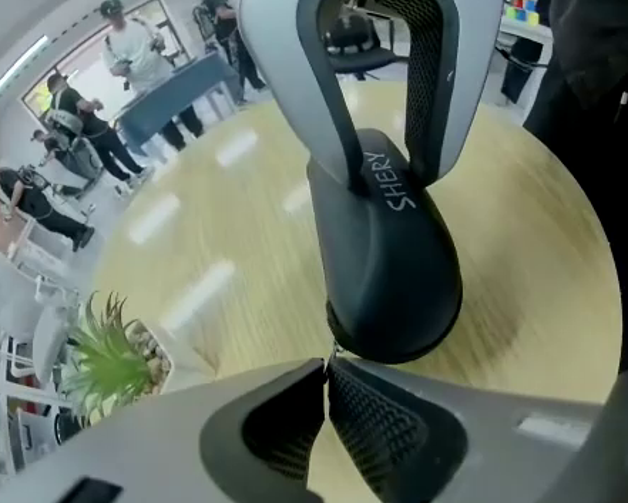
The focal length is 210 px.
So how far away from us is the case at (x=389, y=260) in this picture?
Approx. 3.4 inches
From the viewpoint of this shot, is the spot at pixel (x=164, y=314) under 3 inches away? Answer yes or no.
No
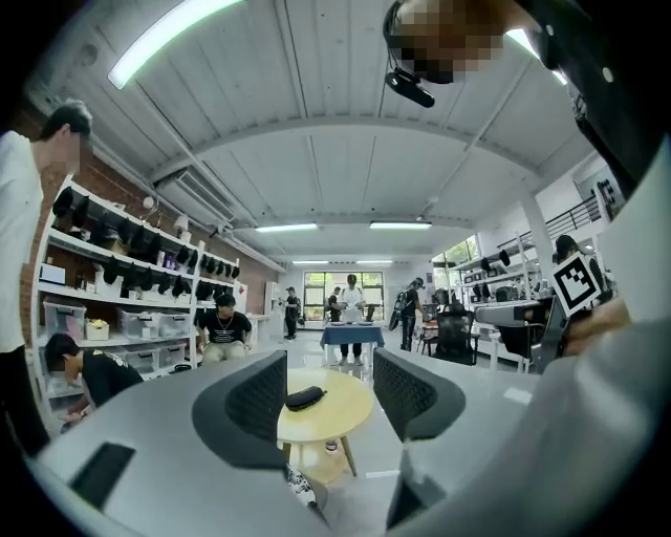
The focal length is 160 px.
So how far away from us is the case at (x=304, y=398) in this picture?
Approx. 20.5 inches
From the viewpoint of this shot, is the spot at pixel (x=230, y=335) under 47 inches away? Answer yes or no.
No
